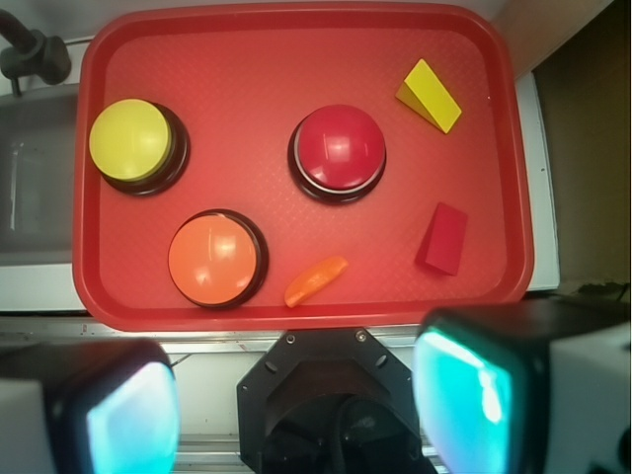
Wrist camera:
Along the viewing direction, how far away is point (400, 320)?
(A) 40.7 cm
(B) 19.8 cm
(C) 28.4 cm
Answer:
C
From where this photo was taken, how far away is point (389, 212)?
(A) 30.5 cm
(B) 20.5 cm
Answer:
A
how far is point (335, 61) from point (414, 270) in real life
(A) 38.0 cm
(B) 12.4 cm
(C) 21.7 cm
Answer:
C
Give the depth of point (414, 270) relative to the camera.
(A) 6.6 cm
(B) 64.3 cm
(C) 14.1 cm
(D) 30.1 cm
Answer:
D
